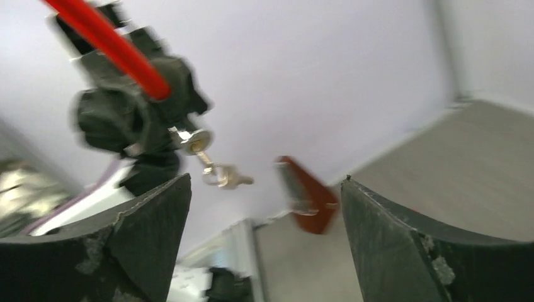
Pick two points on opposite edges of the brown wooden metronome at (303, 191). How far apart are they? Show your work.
Real size ≈ 9.1 cm
Endpoints: (291, 207), (315, 178)
Size in the image = √((315 − 291)² + (207 − 178)²) = 38 px
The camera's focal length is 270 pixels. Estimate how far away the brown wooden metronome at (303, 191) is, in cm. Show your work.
Distance from the camera = focal length × real size ÷ size in the image = 270 × 9.1 ÷ 38 = 64.7 cm
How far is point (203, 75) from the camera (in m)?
0.65
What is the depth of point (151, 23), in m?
0.58
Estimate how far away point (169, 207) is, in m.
0.12
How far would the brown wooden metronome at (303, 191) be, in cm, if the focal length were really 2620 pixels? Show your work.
Distance from the camera = focal length × real size ÷ size in the image = 2620 × 9.1 ÷ 38 = 627.4 cm
